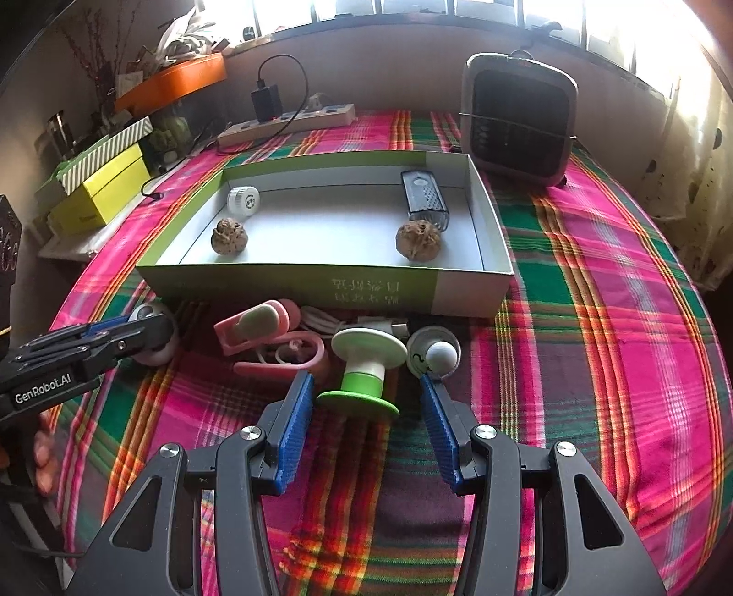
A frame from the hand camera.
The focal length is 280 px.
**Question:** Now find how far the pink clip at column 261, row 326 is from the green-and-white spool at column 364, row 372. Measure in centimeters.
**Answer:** 5.1 centimeters

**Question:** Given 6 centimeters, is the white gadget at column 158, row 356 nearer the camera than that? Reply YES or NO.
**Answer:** NO

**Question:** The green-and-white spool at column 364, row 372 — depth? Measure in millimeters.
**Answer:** 109 millimeters

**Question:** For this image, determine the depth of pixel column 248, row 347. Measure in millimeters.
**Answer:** 128 millimeters

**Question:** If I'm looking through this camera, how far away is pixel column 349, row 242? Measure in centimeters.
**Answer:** 19.1 centimeters

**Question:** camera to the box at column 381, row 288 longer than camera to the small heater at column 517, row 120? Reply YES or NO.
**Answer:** NO

